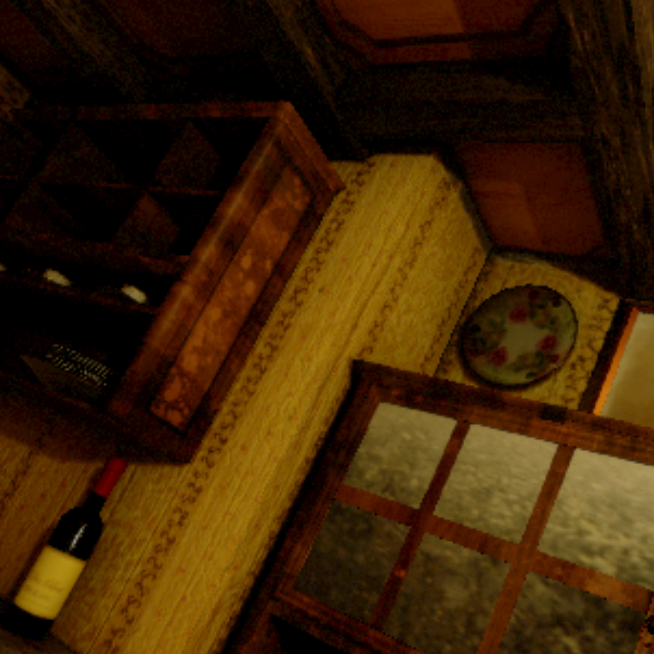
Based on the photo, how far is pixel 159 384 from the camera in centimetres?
172

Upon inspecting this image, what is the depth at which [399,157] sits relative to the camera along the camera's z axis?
82.3 inches

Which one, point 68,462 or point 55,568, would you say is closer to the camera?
point 55,568

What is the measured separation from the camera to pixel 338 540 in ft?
5.30

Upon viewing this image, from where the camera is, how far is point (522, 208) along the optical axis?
2198 mm

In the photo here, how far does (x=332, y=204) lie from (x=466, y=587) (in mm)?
1195

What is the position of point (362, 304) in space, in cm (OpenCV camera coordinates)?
(10, -5, 188)

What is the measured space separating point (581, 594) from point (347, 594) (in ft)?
1.72

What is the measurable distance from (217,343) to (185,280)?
19 cm

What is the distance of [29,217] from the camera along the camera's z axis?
2.44m

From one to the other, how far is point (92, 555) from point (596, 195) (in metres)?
1.71

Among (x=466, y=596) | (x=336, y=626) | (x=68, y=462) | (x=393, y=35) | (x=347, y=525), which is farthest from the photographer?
(x=68, y=462)

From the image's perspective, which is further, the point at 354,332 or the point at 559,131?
the point at 354,332

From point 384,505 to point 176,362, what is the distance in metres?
0.63

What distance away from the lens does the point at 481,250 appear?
2368mm

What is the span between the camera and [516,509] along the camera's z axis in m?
1.42

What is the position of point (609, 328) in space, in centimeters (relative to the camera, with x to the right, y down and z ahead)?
(87, 1, 209)

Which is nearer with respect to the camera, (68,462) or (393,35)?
(393,35)

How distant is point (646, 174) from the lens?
1.65 metres

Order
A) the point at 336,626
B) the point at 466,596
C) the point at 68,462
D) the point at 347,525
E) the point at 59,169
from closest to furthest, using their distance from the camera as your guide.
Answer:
the point at 466,596
the point at 336,626
the point at 347,525
the point at 68,462
the point at 59,169

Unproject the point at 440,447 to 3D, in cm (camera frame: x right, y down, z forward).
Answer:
(27, 29, 161)

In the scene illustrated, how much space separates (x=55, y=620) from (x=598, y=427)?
4.72ft

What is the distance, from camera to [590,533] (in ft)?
4.30
